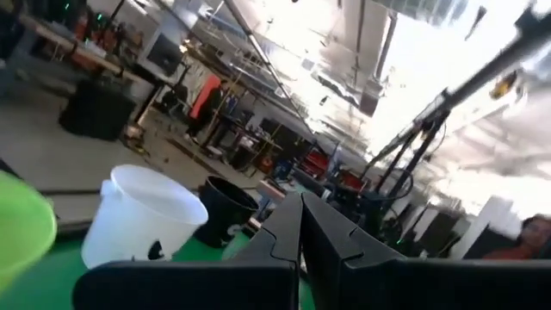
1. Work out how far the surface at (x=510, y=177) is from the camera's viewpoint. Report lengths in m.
4.202 m
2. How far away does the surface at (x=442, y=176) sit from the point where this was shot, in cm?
471.8 cm
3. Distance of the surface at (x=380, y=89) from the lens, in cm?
446.9 cm
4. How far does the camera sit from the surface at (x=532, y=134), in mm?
3576 mm
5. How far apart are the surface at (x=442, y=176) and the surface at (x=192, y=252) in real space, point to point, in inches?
202.4 in
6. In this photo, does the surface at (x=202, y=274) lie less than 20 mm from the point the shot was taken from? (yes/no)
no
